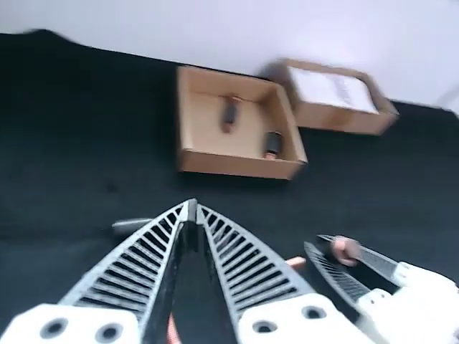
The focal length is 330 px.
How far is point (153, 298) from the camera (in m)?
0.08
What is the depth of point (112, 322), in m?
0.07
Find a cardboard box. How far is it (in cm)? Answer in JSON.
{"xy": [237, 163], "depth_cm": 40.5}
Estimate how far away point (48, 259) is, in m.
0.28
